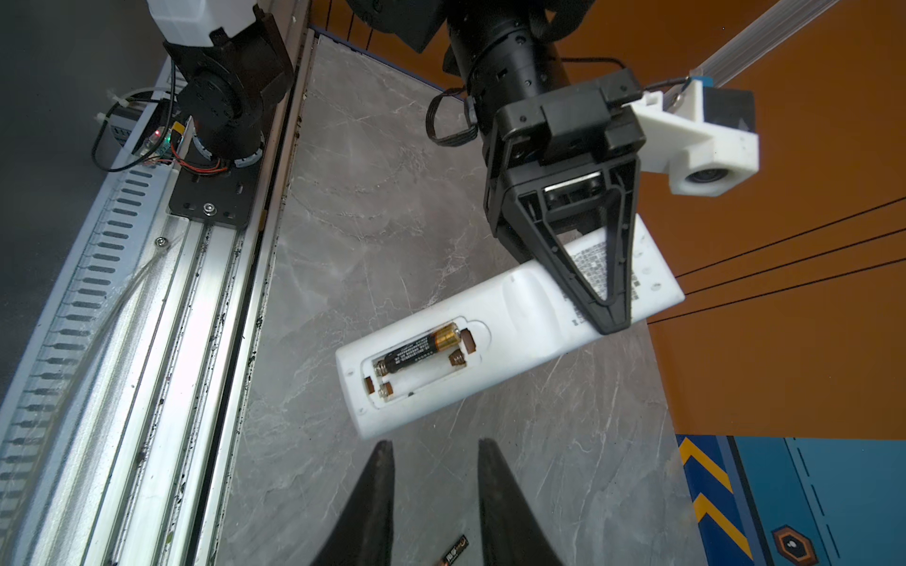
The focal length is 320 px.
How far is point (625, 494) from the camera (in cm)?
48.6
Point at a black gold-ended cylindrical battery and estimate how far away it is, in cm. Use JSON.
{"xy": [439, 340], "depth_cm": 16.3}
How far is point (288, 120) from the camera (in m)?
0.43
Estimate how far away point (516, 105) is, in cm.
13.9
